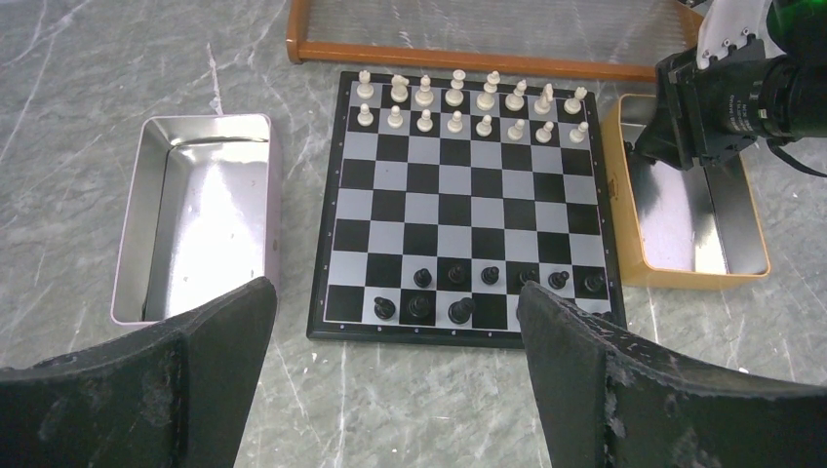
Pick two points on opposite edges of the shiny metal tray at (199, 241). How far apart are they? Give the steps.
Physical size ≈ 12.5 cm
Edges: (126, 217), (279, 222)
Size in pixels = sqrt((279 - 126)^2 + (222 - 217)^2) = 153 px
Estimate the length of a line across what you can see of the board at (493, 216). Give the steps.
Physical size ≈ 27.8 cm
Edges: (324, 204), (612, 225)
Size in pixels = sqrt((612 - 324)^2 + (225 - 204)^2) = 289 px
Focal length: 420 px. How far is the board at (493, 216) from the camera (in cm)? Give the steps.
Depth = focal length * physical size / size in pixels = 420 * 27.8 / 289 = 40.4 cm
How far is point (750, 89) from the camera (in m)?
0.306
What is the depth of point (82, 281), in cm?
37.3
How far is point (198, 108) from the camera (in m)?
0.446
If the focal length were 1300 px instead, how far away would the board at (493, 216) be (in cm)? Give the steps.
Depth = focal length * physical size / size in pixels = 1300 * 27.8 / 289 = 125.1 cm
